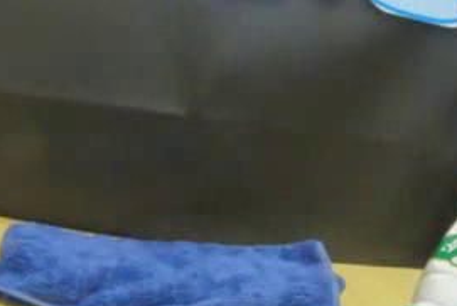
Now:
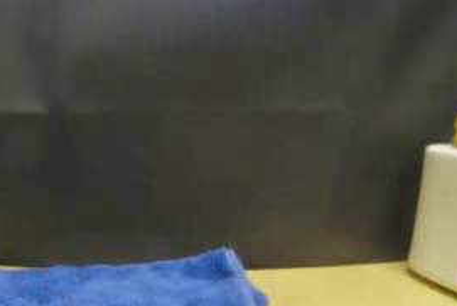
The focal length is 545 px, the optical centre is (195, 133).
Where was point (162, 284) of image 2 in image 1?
[267, 263]
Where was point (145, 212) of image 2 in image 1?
[248, 205]
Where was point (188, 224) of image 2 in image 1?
[275, 218]
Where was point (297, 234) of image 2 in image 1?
[359, 237]
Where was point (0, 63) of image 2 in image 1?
[152, 70]
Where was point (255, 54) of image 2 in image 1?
[355, 90]
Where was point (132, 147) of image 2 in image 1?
[247, 152]
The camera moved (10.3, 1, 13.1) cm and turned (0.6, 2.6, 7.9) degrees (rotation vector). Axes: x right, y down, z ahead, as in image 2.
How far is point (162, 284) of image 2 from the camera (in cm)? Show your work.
Match in image 1: (267, 263)
Lens distortion: too large to triangulate
Depth ≈ 44.2 cm
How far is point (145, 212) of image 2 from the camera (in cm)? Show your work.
Match in image 1: (248, 205)
Lens distortion: too large to triangulate
Depth ≈ 56.4 cm
